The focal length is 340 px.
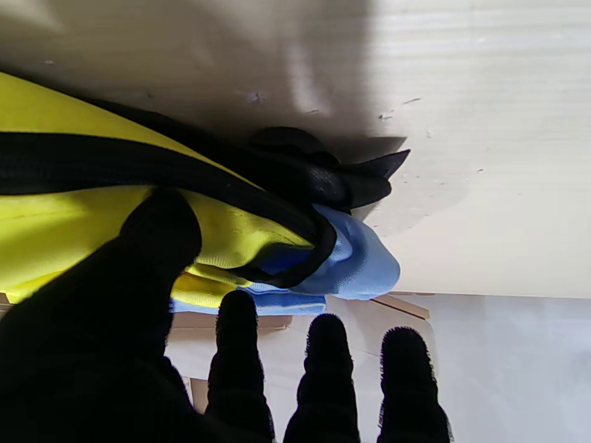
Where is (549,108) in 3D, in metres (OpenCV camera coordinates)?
(0.090, -0.040, 0.132)

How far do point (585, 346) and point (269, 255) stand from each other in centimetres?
71.3

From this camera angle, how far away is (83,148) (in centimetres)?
8.5

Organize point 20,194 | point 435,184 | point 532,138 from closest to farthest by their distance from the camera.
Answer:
point 20,194
point 532,138
point 435,184

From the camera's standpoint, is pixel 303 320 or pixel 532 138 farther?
pixel 303 320

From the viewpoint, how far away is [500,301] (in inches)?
25.21

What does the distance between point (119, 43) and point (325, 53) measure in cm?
6.5

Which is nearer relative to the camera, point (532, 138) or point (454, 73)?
point (454, 73)

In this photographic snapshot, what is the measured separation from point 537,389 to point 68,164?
0.746m

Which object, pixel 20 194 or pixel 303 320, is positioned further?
pixel 303 320

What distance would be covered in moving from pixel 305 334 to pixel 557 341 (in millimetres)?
426

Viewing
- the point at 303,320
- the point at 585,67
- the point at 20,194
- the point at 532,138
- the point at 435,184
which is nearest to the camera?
the point at 20,194

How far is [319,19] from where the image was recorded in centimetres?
9.6

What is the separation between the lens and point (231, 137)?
15.1cm

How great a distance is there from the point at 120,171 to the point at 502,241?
0.959 feet

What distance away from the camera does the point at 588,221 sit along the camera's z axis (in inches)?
9.48

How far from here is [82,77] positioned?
0.377ft

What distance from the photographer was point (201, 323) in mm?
595

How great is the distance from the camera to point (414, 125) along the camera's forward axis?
0.142 m

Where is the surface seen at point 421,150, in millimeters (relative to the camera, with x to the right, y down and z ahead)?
(56, -32, 161)

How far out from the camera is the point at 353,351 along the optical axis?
0.599 meters

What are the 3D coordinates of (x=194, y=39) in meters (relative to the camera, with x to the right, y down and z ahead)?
(-0.031, -0.056, 0.101)

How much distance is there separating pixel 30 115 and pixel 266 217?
0.081 m
